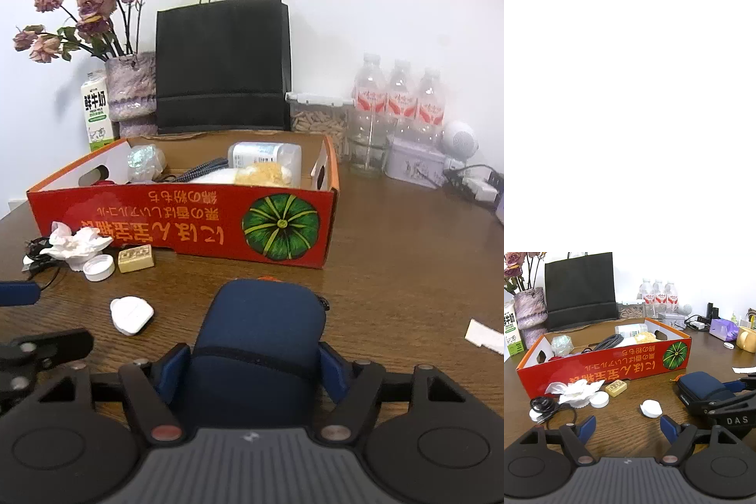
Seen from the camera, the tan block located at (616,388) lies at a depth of 0.24 m.
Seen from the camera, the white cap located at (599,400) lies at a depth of 0.22 m.
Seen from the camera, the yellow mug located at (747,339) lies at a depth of 0.38 m.
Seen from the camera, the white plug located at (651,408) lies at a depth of 0.19 m.
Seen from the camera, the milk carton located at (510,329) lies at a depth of 0.41 m.
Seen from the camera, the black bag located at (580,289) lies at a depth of 0.43 m.
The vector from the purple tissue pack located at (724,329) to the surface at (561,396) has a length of 0.59 m.
